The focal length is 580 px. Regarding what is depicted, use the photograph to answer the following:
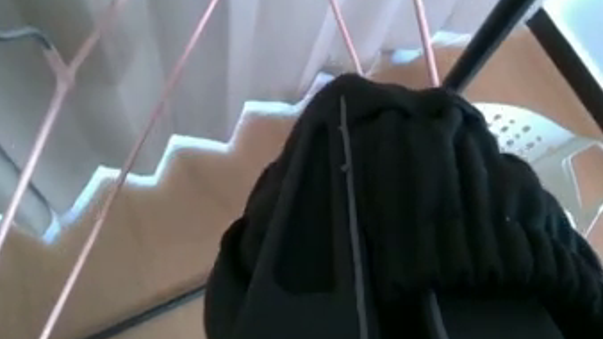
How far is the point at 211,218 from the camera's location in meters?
1.386

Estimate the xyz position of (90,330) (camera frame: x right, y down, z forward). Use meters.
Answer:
(-0.442, 0.337, 1.253)

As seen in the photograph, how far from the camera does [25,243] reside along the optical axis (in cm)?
130.5

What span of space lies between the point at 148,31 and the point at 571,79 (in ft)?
4.142

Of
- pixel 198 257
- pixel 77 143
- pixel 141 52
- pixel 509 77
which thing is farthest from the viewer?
pixel 509 77

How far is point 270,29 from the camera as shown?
1196 mm

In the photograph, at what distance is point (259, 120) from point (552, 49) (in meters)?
0.912

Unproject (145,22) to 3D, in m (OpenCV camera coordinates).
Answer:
(-0.254, -0.242, 0.952)

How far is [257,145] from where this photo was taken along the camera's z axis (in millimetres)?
1478

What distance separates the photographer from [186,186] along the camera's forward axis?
4.626 feet

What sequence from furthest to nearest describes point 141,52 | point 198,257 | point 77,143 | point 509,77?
point 509,77, point 198,257, point 77,143, point 141,52

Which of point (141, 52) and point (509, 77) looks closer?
point (141, 52)

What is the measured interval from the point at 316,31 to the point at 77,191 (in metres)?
0.633

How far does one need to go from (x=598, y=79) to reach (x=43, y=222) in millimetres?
1472

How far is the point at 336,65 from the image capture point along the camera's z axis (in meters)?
1.461

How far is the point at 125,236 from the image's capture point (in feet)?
4.401

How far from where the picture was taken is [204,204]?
1398 millimetres

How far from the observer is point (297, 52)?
4.152 ft

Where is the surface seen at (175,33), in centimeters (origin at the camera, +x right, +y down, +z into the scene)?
(-21.6, -23.7, 100.4)

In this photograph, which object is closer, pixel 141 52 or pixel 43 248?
pixel 141 52

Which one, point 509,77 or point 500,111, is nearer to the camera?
point 500,111

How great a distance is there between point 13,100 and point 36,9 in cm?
16.0

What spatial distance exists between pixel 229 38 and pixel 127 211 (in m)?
0.553
